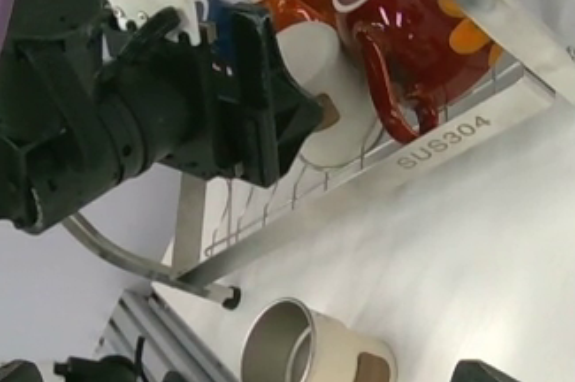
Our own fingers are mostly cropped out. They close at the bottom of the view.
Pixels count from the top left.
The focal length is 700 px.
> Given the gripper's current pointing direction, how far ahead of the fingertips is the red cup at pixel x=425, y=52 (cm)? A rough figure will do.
29 cm ahead.
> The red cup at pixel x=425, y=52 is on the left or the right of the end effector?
Going by the photo, right.
